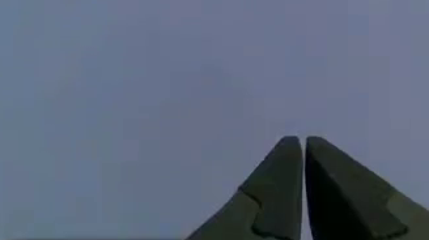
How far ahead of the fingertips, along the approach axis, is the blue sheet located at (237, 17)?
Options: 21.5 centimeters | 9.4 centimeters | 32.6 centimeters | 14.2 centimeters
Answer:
9.4 centimeters
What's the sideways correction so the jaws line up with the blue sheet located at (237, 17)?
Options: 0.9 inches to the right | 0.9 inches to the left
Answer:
0.9 inches to the left
